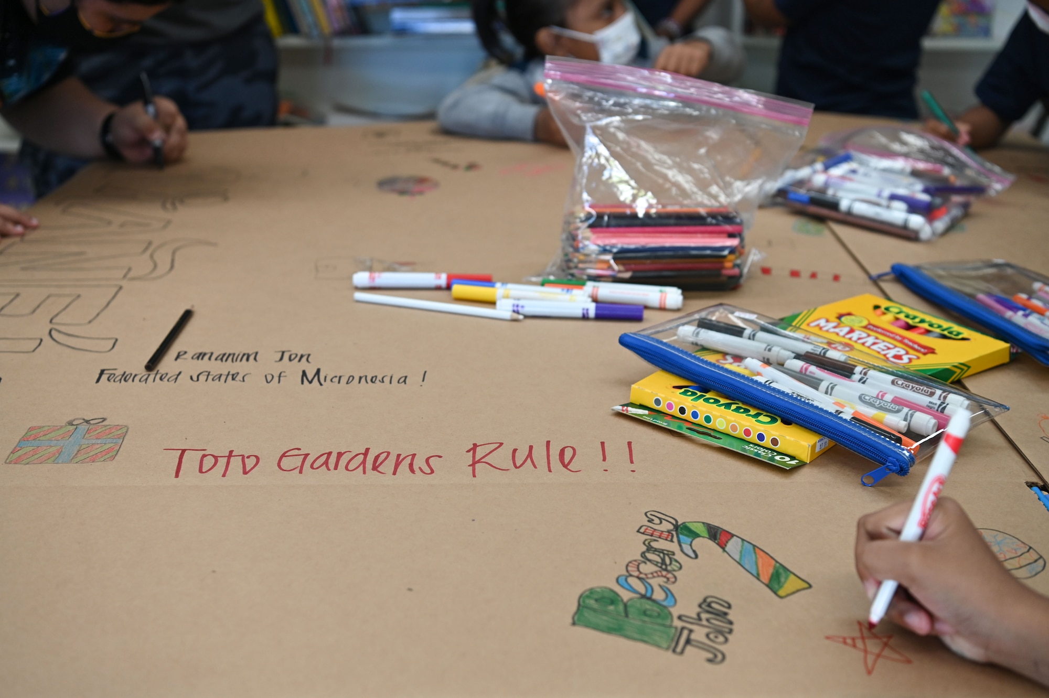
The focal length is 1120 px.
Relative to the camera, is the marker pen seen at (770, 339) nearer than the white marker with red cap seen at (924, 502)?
No.
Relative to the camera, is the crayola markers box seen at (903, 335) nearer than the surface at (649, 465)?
No.
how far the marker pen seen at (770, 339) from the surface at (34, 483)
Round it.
53 centimetres or so.
